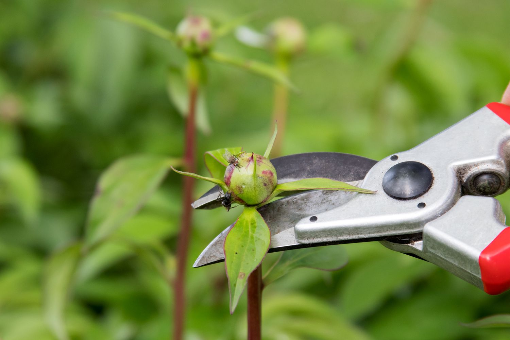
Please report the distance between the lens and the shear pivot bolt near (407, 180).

Around 351mm

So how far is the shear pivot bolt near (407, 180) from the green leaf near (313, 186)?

Around 58mm

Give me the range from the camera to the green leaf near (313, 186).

Around 311mm

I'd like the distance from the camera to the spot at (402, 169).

Around 356mm

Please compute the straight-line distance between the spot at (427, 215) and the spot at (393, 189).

Around 20mm

